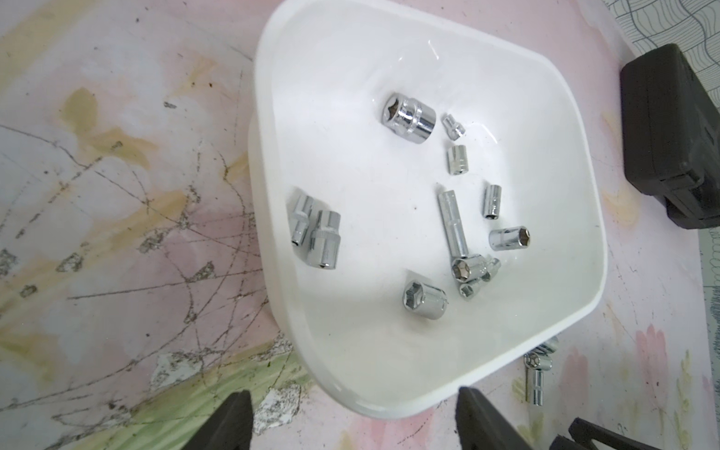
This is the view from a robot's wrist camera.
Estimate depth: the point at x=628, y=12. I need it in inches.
Approx. 20.0 in
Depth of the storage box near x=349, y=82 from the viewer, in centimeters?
Approx. 18.9 cm
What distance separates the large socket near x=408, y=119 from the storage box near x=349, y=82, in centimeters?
Approx. 4.5 cm
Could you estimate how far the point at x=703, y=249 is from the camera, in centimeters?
Approx. 57.8 cm
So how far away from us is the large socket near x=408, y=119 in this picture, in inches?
Approx. 8.2 in
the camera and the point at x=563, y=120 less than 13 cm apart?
Nope
